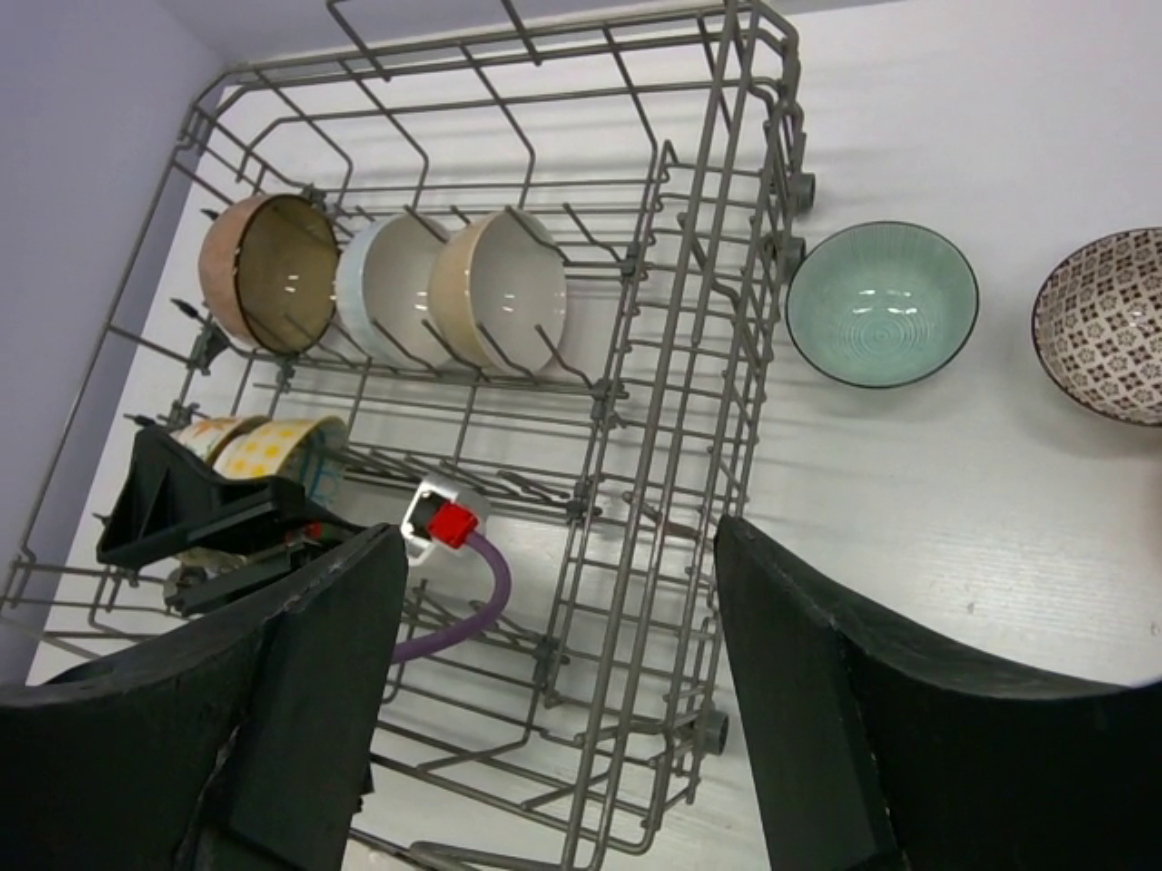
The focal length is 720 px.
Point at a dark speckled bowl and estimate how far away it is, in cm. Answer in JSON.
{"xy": [1106, 327], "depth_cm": 43.0}
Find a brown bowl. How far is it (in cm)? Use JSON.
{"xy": [269, 273], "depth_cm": 58.2}
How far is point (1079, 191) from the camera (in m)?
0.468
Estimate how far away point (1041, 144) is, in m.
0.485
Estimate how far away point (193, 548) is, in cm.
32.6
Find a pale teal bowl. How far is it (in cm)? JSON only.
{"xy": [881, 305], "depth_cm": 47.4}
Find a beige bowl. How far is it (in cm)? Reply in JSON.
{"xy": [502, 291], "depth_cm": 50.7}
